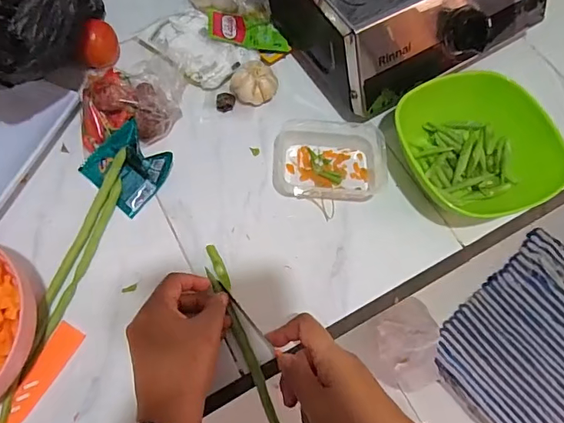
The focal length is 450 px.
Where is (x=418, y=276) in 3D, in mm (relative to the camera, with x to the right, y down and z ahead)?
(131, 61, 450)

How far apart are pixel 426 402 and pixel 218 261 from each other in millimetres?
932

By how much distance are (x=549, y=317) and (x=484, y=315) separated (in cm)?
17.8

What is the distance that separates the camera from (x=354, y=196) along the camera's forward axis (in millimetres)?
465

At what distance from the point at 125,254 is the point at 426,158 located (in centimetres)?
32.1

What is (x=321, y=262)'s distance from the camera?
0.45 m

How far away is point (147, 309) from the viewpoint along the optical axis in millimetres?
354

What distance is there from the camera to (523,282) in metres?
1.31

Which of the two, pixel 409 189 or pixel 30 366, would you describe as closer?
pixel 30 366

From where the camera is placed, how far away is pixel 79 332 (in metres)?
0.40

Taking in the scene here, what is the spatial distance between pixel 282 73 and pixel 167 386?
351mm

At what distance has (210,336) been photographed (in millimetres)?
355

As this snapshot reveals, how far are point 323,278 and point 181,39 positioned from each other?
0.31 metres

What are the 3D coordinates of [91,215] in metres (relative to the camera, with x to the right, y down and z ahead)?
(-0.187, 0.004, 0.432)

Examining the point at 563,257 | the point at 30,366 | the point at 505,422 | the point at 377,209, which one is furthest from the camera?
the point at 563,257

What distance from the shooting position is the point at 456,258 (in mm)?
460

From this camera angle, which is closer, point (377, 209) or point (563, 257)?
point (377, 209)

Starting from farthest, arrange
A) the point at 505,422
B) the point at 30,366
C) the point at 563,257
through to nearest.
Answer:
the point at 563,257 → the point at 505,422 → the point at 30,366

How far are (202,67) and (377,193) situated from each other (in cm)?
23.5

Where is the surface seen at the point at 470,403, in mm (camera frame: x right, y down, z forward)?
(460, 466, 1181)

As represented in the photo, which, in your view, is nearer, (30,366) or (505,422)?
(30,366)

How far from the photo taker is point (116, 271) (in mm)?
420

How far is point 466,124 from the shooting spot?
504 millimetres
